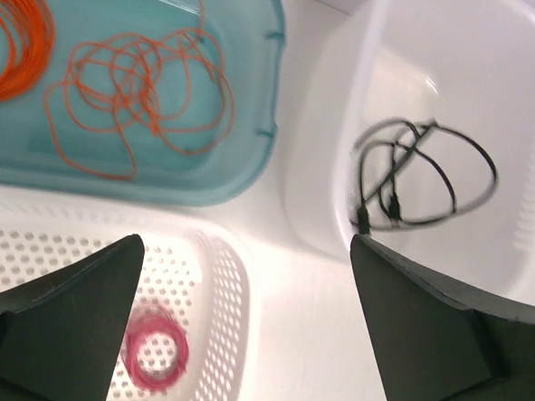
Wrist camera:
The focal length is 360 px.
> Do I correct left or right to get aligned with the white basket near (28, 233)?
left
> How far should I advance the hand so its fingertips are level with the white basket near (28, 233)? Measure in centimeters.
10.4
